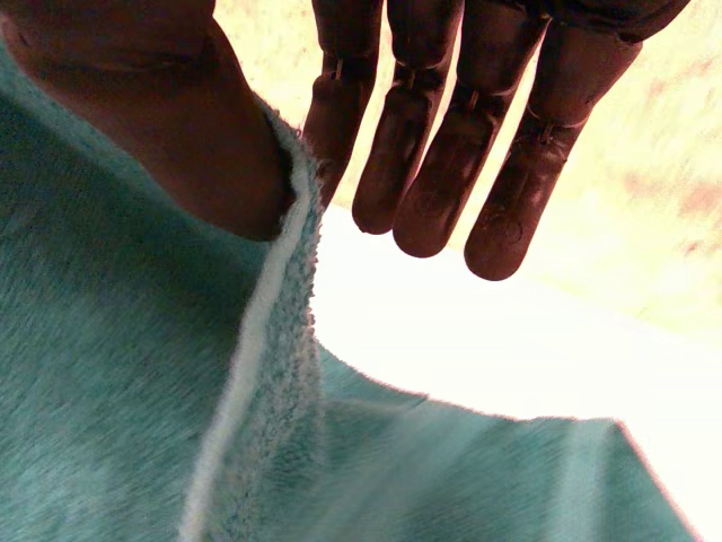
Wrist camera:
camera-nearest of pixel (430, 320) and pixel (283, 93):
Pixel (430, 320)
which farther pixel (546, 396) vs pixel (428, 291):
Pixel (428, 291)
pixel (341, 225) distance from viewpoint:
61 cm
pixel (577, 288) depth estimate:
57 cm
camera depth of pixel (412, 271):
50 cm
